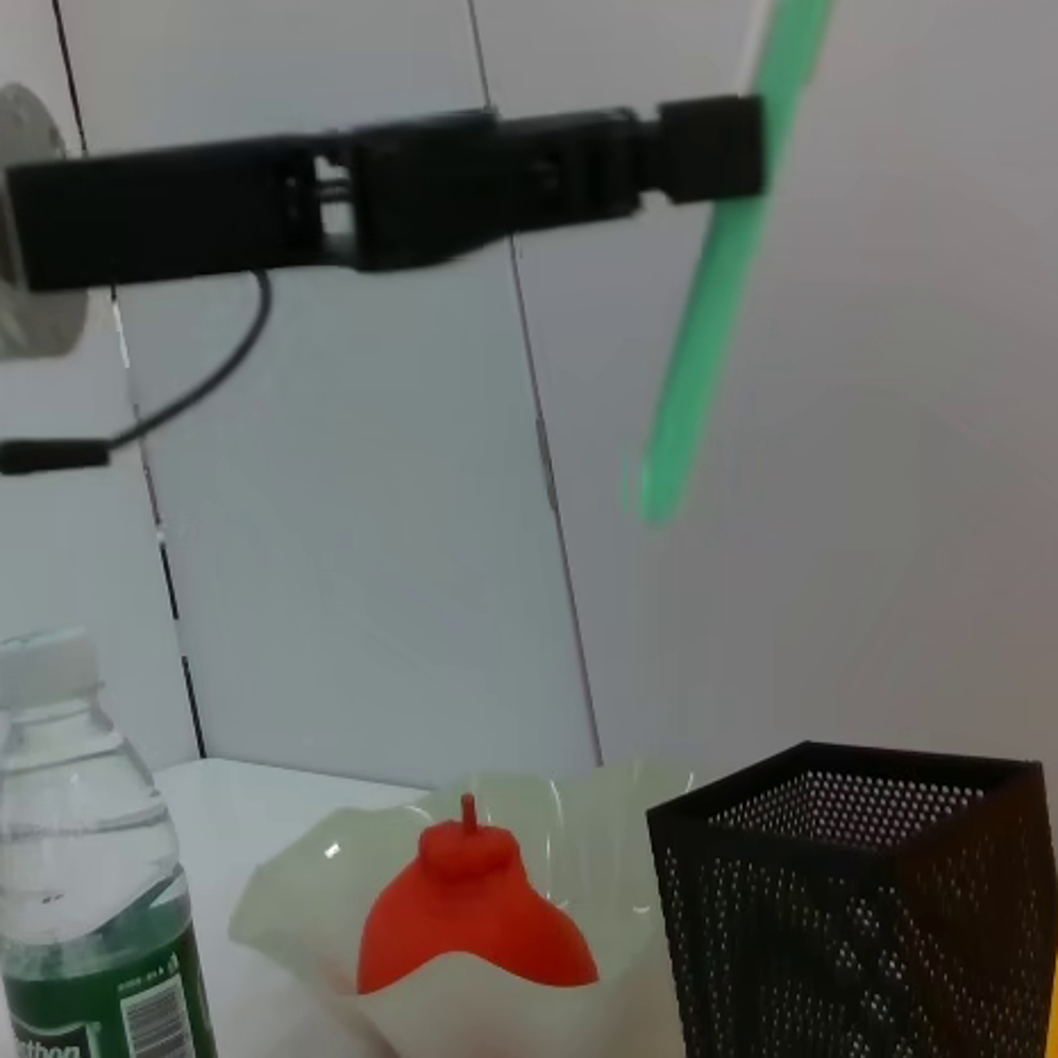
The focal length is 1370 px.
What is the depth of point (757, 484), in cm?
61.3
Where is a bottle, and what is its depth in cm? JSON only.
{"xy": [89, 904], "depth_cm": 40.6}
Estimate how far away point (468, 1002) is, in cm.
42.9
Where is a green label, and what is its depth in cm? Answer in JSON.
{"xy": [139, 1011], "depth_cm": 40.7}
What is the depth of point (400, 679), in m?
0.839
